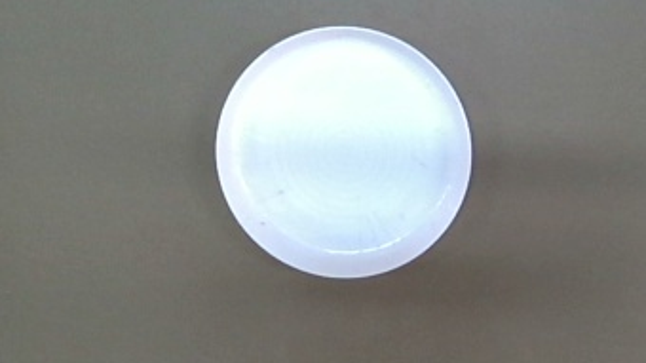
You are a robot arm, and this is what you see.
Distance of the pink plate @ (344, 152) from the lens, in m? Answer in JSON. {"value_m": 0.545}
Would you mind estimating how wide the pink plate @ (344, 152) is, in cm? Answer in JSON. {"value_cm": 18.7}
